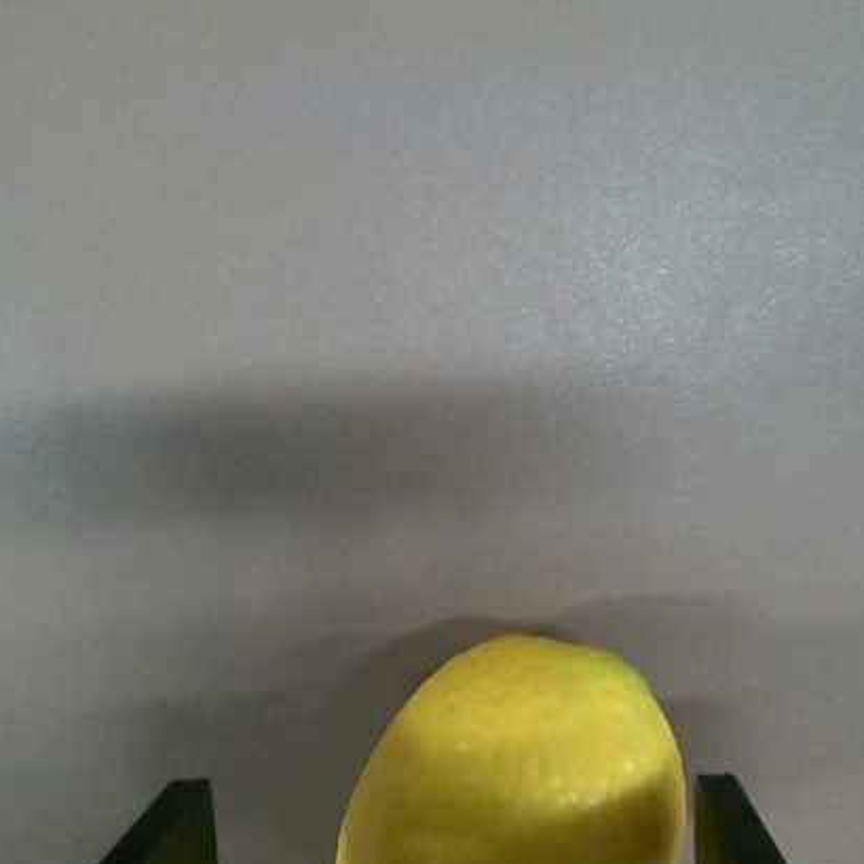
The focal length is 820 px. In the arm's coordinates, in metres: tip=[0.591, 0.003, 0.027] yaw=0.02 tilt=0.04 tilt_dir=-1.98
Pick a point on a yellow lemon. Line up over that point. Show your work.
Yellow lemon: at (518, 816)
Going straight down, the gripper lands at: (456, 788)
Offset right in the image ≈ 0.012 m
Offset up in the image ≈ 0.008 m, after correcting for the viewing angle (in raw pixels, the point is below the landing spot)
Image right, in the arm's axes = (cos(yaw), sin(yaw)) = (cos(0.02), sin(0.02)) = (1.000, 0.020)
Image up, in the arm's axes = (-sin(yaw), cos(yaw)) = (-0.020, 1.000)
Move = offset right · image right + offset up · image up = 0.012 · (1.000, 0.020) + 0.008 · (-0.020, 1.000) = (0.012, 0.008) m
Goal = tip + move = (0.591, 0.003) + (0.012, 0.008) = (0.603, 0.011) m
Length of the move = √(0.012² + 0.008²) = 0.014 m
Lined up already (within 0.02 m)? 0.014 < 0.02, so yes
